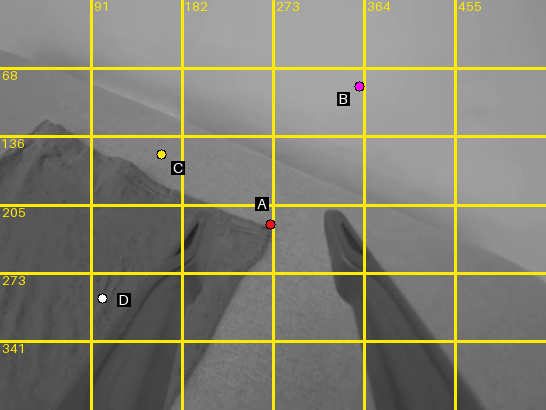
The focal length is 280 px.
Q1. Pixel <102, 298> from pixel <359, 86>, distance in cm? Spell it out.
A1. Forty-one centimetres.

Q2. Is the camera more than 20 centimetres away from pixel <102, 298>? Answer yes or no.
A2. Yes.

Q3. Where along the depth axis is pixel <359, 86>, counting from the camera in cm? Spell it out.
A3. Forty centimetres.

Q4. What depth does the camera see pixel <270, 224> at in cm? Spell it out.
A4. Thirty-two centimetres.

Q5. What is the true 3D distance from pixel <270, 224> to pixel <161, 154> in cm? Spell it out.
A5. Seventeen centimetres.

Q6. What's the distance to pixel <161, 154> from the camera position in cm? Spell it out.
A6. Thirty-six centimetres.

